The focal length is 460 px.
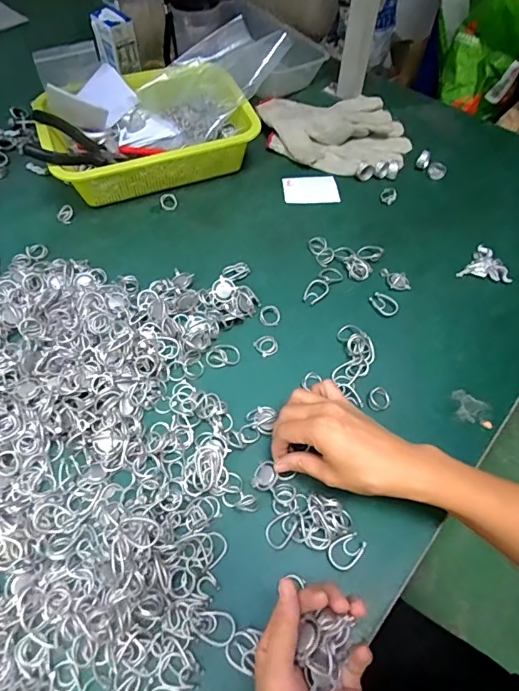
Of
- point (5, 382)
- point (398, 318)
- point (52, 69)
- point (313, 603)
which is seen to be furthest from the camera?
point (52, 69)

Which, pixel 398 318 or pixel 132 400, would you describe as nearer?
pixel 132 400

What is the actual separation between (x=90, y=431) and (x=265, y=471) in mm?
163

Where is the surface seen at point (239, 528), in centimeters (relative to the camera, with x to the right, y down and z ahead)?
(-1.8, 15.8, 39.6)

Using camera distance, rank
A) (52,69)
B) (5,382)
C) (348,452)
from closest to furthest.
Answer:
(348,452)
(5,382)
(52,69)

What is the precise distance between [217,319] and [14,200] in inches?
13.58

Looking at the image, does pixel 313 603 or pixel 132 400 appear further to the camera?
pixel 132 400

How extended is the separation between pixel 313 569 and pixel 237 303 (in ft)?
0.898

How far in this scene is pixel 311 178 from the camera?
25.61 inches

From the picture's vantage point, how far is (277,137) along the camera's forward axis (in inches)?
26.63

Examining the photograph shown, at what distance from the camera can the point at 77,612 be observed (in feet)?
1.153

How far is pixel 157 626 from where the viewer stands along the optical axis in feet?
1.151

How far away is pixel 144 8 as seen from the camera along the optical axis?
0.732 m

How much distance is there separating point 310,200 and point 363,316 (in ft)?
0.680

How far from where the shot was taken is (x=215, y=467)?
1.324 ft

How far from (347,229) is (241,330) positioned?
0.212 m

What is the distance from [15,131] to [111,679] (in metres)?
0.709

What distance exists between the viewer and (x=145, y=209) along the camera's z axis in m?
0.611

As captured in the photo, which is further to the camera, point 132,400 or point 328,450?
point 132,400

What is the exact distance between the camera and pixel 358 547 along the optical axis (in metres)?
0.386

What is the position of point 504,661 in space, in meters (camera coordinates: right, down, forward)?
(0.508, 0.655, 0.952)

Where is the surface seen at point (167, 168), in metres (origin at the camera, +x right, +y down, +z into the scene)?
(-0.122, -0.234, 0.605)

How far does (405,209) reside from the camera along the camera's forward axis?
2.031ft
